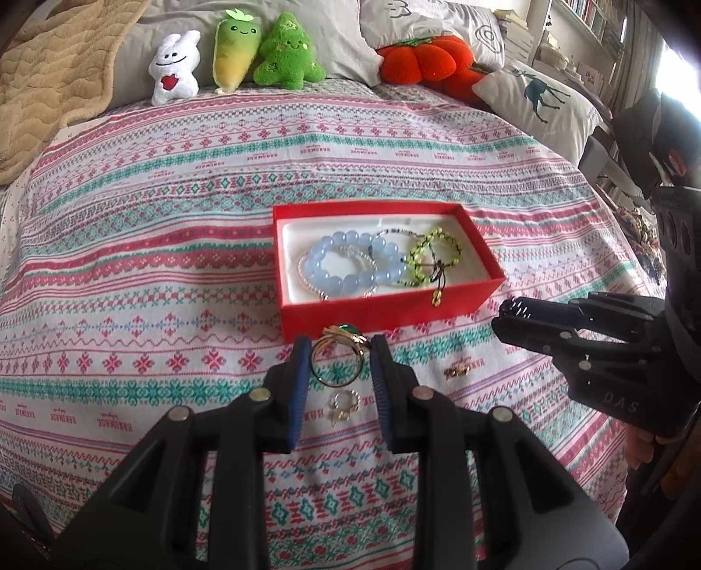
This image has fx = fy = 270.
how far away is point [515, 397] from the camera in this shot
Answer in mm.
188 mm
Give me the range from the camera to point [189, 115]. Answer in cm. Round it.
32 cm
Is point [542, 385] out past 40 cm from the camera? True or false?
false
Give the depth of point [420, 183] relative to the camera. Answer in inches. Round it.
14 in
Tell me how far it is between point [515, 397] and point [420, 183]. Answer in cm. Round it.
29 cm
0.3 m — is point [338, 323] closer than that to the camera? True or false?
true
